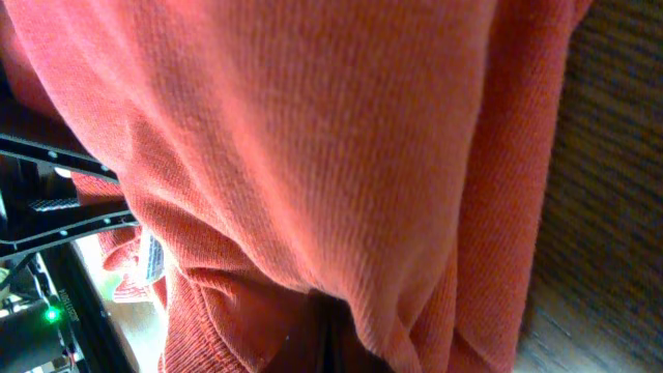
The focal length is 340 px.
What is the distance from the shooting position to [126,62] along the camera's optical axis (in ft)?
0.259

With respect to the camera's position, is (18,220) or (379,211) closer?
(379,211)

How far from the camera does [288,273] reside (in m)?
0.084

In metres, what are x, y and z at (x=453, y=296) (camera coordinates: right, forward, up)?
(0.032, 0.085, -0.028)

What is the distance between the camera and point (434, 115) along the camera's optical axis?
0.213 ft

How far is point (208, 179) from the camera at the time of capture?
0.082m

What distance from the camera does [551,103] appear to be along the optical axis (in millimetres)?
67

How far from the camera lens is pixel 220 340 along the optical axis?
0.356 feet

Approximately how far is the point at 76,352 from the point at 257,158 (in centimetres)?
41.2

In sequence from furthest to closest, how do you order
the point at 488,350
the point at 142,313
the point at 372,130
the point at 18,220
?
the point at 142,313
the point at 18,220
the point at 488,350
the point at 372,130

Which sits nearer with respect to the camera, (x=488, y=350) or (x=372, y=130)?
(x=372, y=130)

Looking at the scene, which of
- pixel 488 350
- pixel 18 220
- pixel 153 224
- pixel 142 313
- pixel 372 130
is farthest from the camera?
pixel 142 313

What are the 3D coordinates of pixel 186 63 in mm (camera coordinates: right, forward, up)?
(-31, 72, 26)

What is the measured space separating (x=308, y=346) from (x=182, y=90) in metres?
0.060

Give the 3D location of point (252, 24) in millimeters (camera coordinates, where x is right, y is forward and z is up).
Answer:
(-13, 59, 28)

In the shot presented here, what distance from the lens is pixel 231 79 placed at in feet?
0.217

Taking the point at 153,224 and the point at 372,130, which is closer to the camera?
the point at 372,130

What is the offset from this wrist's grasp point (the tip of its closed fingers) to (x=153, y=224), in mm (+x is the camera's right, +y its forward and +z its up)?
(-57, 14, 22)

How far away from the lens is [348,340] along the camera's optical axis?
64 mm

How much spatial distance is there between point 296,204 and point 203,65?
3.5cm

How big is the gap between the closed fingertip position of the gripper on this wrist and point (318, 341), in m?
0.031

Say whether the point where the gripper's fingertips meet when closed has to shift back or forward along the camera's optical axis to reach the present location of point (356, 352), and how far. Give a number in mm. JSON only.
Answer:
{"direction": "back", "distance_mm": 35}

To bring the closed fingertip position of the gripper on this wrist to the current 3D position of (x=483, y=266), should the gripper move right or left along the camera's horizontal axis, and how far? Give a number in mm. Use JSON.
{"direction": "right", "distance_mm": 38}

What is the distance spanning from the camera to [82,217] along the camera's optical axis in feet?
0.491

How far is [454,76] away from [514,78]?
0.014m

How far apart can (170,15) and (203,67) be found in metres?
0.012

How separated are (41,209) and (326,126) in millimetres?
150
